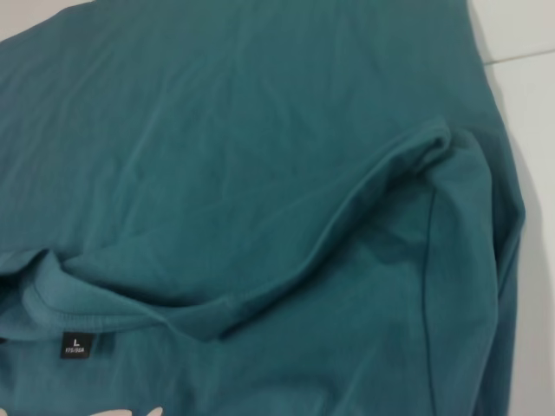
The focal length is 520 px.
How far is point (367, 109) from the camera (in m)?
0.31
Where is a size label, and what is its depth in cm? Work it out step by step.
Position in the image: (76, 344)
Edges: (62, 345), (90, 346)
Size in the image = sqrt((90 - 62)^2 + (346 - 345)^2) = 28 px
Actual size: about 1.4 cm
Depth = focal length * actual size / size in the image = 520 * 1.4 / 28 = 26.0 cm
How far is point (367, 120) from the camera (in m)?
0.30
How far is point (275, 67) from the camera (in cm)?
36.0
